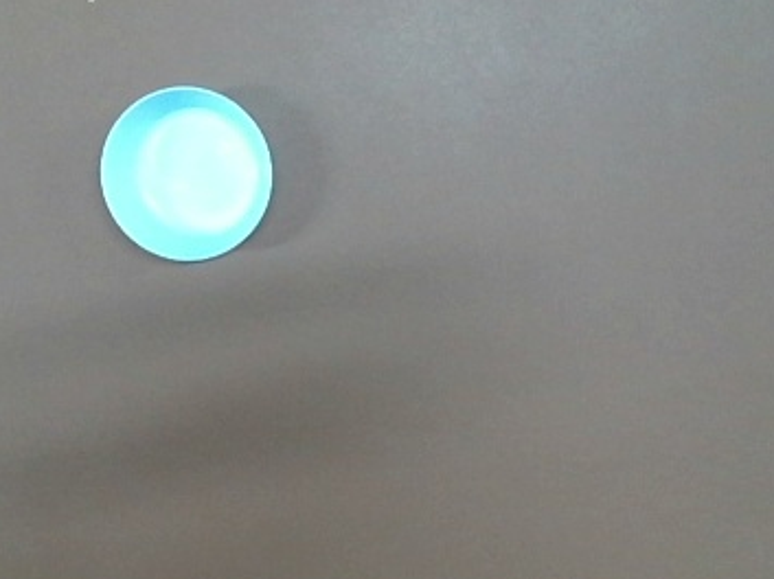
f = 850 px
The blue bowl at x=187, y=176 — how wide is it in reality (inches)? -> 4.8 inches
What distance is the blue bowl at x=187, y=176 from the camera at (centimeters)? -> 60.9 centimeters
